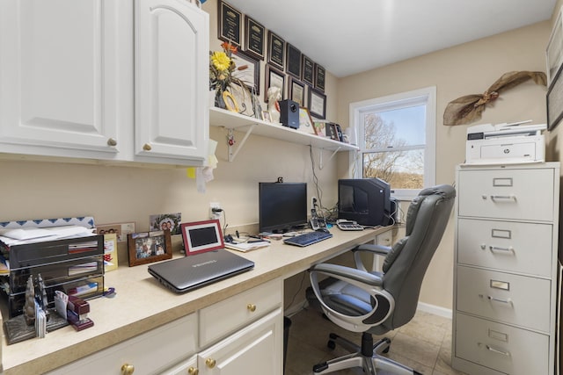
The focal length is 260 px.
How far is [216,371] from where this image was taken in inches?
38.1

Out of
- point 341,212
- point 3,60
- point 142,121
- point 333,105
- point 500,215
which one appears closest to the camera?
point 3,60

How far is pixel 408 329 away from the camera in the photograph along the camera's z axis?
222 cm

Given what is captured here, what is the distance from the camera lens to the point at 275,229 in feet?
6.61

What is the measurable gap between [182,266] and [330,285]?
974mm

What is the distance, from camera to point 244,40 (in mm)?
1974

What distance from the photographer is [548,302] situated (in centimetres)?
152

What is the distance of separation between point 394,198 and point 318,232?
1.04 metres

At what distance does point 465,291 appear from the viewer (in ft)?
5.81

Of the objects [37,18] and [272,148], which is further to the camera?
[272,148]

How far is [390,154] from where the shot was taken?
2885 mm

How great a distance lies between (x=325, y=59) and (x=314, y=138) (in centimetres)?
97

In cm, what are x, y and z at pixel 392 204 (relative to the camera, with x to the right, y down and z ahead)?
(106, 16, 249)

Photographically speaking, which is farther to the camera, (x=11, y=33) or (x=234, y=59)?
(x=234, y=59)

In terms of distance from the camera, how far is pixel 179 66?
119cm

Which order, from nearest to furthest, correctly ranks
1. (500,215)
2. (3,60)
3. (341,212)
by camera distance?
1. (3,60)
2. (500,215)
3. (341,212)

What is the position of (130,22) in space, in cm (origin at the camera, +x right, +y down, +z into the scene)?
(-60, -65, 104)

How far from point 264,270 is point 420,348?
1608 millimetres

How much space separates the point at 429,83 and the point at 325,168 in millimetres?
1285

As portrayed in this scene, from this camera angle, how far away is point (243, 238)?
1.78 metres

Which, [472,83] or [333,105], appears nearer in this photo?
[472,83]

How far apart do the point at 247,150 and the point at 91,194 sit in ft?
3.47

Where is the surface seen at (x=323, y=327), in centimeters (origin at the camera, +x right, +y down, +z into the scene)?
(36, 120, 226)
